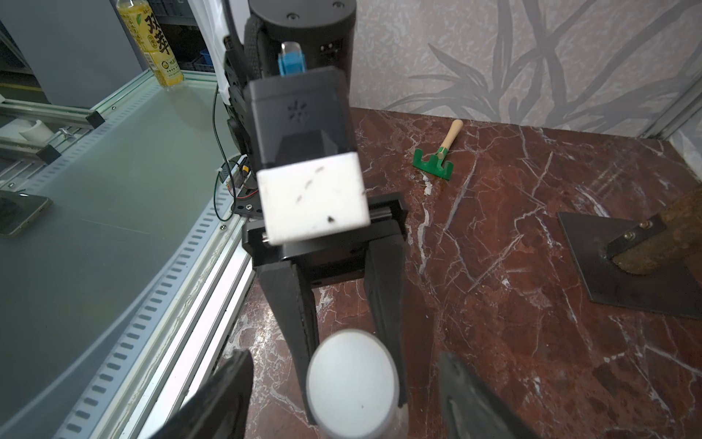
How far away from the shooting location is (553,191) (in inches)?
17.00

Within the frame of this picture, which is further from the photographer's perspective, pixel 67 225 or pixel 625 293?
pixel 67 225

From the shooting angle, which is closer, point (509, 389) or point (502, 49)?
point (509, 389)

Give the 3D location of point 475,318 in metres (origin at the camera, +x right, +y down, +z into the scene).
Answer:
(0.170, 0.116, 0.317)

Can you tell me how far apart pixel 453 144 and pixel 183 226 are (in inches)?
20.90

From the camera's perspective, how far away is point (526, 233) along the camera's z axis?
1.265 ft

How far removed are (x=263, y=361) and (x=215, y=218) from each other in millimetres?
237

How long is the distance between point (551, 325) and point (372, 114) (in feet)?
1.614

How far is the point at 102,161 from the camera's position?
51.6 cm

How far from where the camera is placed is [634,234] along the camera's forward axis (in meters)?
0.318

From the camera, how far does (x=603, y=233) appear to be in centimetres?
37.7

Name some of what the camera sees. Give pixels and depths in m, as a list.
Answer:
- white cap (352, 383): 0.102 m

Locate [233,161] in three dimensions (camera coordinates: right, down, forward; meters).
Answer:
(-0.219, -0.112, 0.496)

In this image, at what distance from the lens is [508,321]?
31.3 cm

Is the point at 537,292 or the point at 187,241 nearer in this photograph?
the point at 537,292

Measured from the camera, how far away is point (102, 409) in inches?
10.77

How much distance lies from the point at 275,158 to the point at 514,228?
435 mm

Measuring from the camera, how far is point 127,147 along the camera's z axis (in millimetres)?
540
